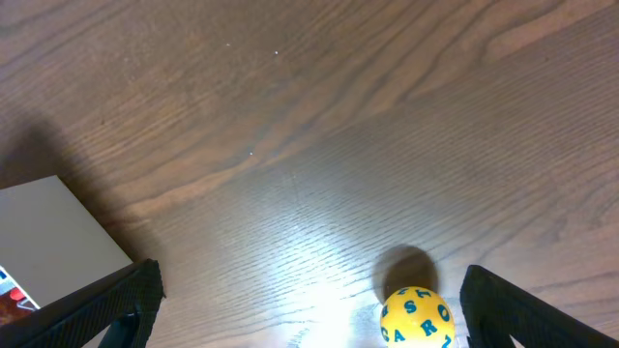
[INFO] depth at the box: 11.9 inches
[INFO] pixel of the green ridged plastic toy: not in the image
